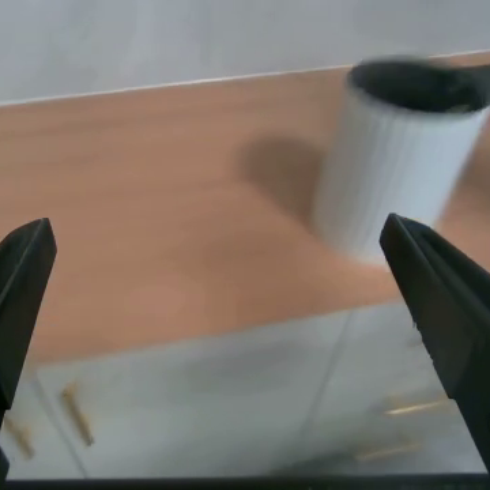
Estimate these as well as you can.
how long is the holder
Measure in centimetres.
approximately 22.9 cm
